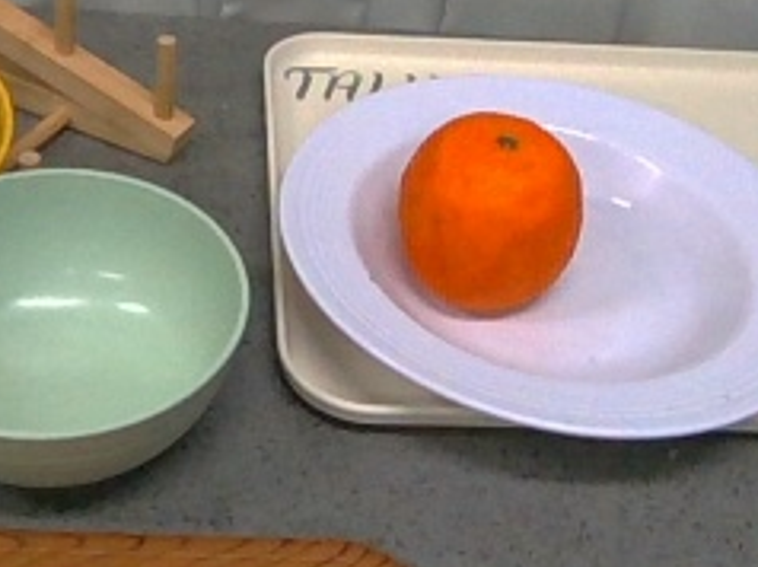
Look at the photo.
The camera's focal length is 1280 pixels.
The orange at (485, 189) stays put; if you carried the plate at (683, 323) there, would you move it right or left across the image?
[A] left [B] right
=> [A] left
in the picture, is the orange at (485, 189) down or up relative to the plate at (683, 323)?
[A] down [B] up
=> [B] up
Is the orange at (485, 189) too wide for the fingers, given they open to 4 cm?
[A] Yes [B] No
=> [A] Yes
